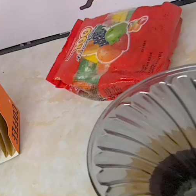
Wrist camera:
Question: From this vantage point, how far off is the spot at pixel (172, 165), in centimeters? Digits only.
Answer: 23.3

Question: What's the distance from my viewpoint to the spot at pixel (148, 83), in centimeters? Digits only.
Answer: 21.6

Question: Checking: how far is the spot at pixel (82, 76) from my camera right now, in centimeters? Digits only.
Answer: 44.2

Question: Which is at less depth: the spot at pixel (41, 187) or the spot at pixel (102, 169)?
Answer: spot at pixel (102, 169)

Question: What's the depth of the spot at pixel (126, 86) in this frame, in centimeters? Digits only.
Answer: 41.2

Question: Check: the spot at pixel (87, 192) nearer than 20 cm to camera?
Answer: No

